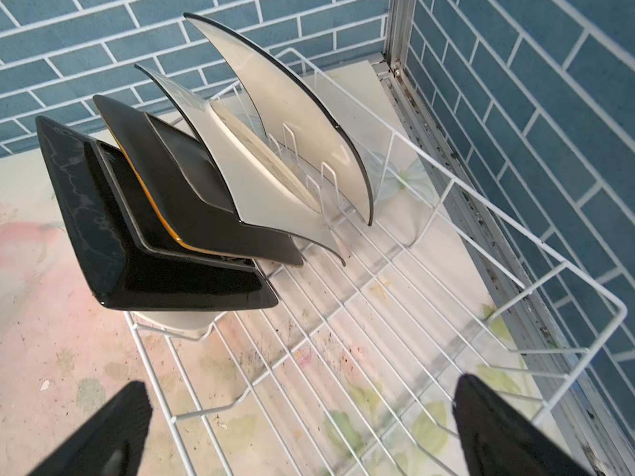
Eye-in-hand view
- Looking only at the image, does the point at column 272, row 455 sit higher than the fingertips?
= no
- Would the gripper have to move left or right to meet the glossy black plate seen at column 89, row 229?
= left
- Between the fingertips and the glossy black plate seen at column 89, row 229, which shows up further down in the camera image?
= the fingertips
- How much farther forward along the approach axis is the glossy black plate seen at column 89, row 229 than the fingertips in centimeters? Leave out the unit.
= 12.3
